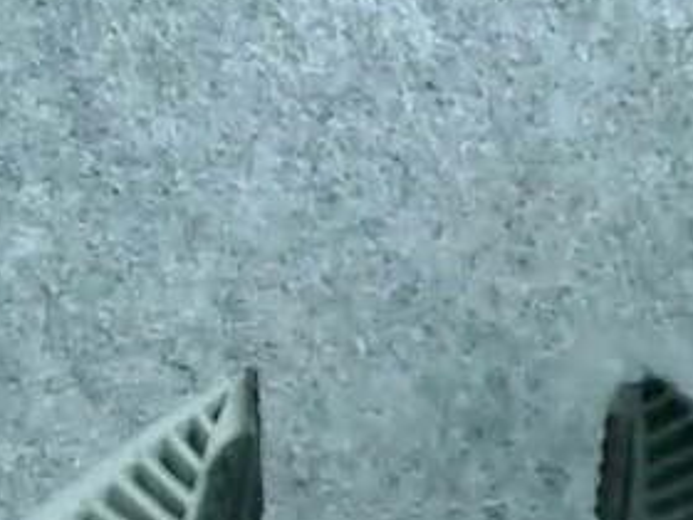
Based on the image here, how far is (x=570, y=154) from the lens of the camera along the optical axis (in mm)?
193

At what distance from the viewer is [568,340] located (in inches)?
7.75

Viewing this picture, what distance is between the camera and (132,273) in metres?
0.190

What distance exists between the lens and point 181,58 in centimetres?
18.7

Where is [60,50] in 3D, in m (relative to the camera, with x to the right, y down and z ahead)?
(-0.048, -0.035, 0.185)

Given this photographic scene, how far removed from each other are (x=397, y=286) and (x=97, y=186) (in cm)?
5.4

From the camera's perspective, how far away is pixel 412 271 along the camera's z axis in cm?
19.4

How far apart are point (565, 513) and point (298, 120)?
0.277ft

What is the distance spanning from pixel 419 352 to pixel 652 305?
4.2 centimetres

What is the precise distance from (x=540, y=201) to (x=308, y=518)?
0.225 ft

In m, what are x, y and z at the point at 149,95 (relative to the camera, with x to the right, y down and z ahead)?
(-0.033, -0.028, 0.187)

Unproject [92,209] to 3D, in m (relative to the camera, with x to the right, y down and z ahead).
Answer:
(-0.043, -0.009, 0.188)

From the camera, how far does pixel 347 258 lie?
0.632 ft

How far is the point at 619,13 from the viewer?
0.628 ft

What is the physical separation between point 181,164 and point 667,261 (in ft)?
0.283

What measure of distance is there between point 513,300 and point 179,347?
59 millimetres

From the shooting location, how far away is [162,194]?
18.9cm

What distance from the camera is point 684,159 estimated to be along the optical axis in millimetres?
195
